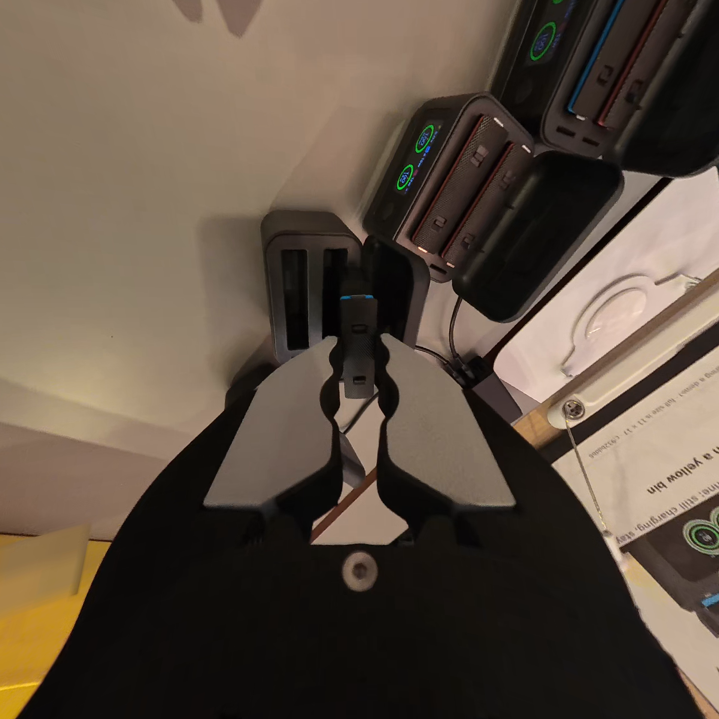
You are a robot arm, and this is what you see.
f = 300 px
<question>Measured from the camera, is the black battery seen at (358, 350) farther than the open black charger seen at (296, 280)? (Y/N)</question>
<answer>N.</answer>
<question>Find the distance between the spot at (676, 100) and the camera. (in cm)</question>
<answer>13.6 cm.</answer>
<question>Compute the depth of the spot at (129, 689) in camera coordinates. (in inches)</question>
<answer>1.5 in.</answer>
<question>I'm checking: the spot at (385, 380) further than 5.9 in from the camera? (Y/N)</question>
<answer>N.</answer>
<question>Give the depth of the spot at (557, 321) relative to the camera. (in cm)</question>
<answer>28.9 cm.</answer>
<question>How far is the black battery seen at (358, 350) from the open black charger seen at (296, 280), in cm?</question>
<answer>5.2 cm.</answer>
